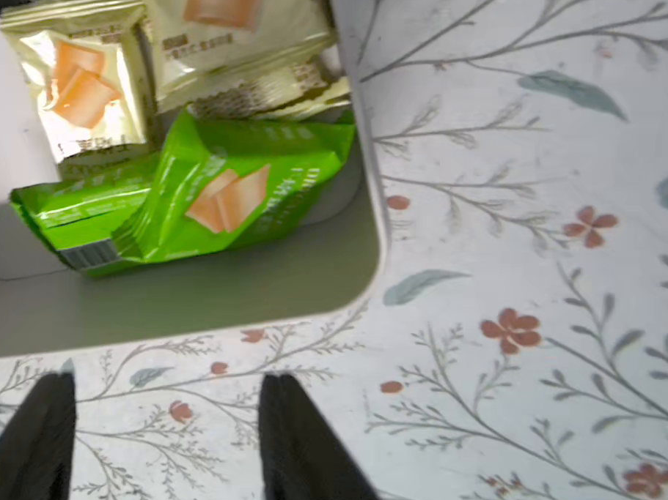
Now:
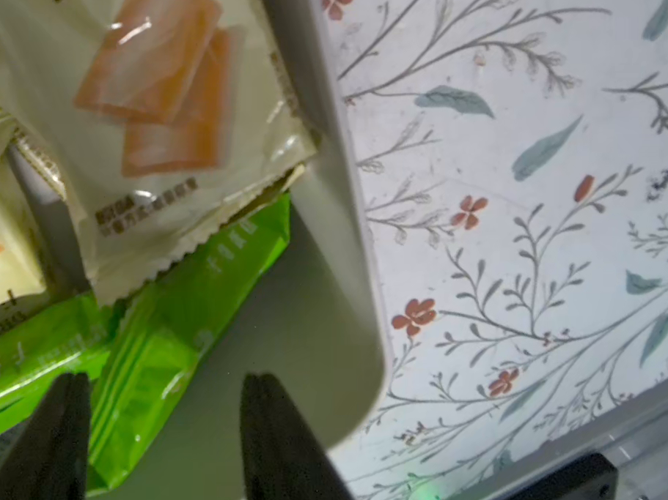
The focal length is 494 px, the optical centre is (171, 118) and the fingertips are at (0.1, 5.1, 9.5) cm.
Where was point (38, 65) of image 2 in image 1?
out of view
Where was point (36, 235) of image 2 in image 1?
[147, 100]
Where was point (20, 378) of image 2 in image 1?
[113, 190]
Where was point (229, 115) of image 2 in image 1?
out of view
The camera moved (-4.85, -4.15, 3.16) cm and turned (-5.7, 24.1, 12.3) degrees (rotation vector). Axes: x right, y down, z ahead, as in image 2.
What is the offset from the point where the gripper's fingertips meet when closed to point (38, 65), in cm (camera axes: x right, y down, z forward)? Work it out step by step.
Same point in image 1: out of view, so can't triangulate
Depth by eye ≈ 7.9 cm
Right of the camera = (x - centre x) · depth / focal length = (38 - 171) · 7.9 / 494 = -2.1 cm
Down from the camera = (y - centre y) · depth / focal length = (65 - 118) · 7.9 / 494 = -0.8 cm
Offset = (right, down, depth) - fingertips = (-2.1, -0.8, 7.9) - (0.1, 5.1, 9.5) = (-2.2, -5.9, -1.6) cm
Between the fingers? no
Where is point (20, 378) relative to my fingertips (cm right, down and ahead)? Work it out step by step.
Same point in image 1: (113, 190)
Lens distortion: small
With the camera's turn undone = (113, 190) rotated by (5.7, -24.1, -12.3) degrees = (-105, 183)
Shift in y = 183 - 378 = -195 px
Pixels from centre = 183 - 118 = 65 px
Depth = (focal length · move down - pixels from centre · move ahead) / shift = (494 · (-4.15) - 65 · 3.16) / (-195) = (-2050.1 - 205.4) / (-195) = -2255.5 / (-195) = 11.6 cm
Right of the camera ≈ -3.6 cm
Down from the camera ≈ 5.7 cm
Offset = (right, down, depth) - fingertips = (-3.6, 5.7, 11.6) - (0.1, 5.1, 9.5) = (-3.7, 0.6, 2.1) cm
Between the fingers? no
